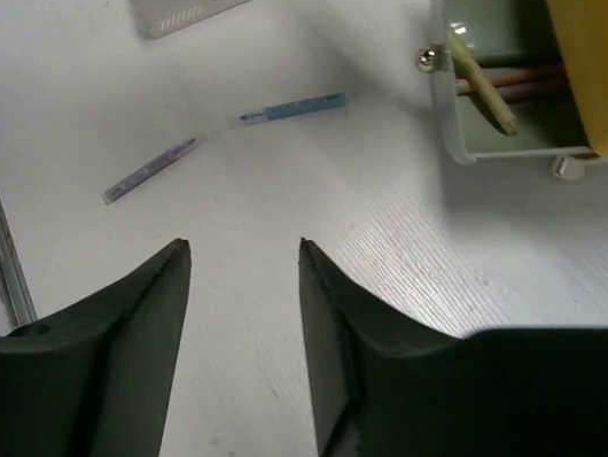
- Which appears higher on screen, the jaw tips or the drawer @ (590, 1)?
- the drawer @ (590, 1)
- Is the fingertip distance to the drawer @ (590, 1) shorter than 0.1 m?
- no
